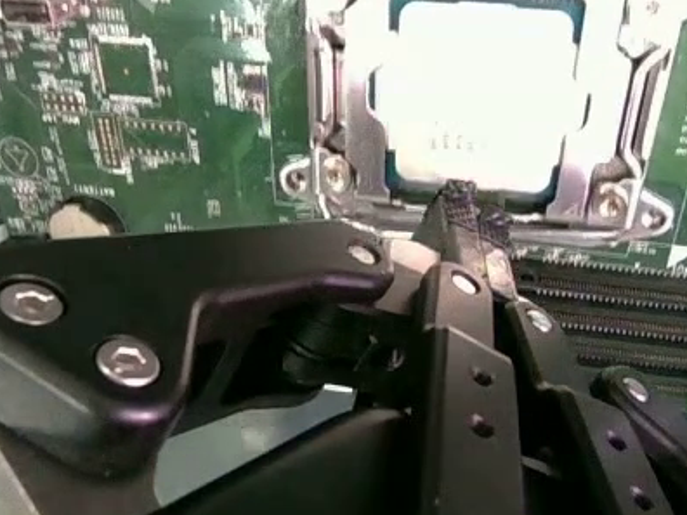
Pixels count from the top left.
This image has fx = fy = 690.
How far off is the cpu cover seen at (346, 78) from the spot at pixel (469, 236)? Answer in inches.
I'd say 2 inches.
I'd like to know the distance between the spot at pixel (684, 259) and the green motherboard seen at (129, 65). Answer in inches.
roughly 6 inches
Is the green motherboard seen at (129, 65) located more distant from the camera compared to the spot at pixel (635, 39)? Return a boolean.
true
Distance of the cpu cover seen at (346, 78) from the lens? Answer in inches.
Close to 7 inches.
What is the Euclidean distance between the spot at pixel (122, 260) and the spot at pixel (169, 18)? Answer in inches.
4 inches
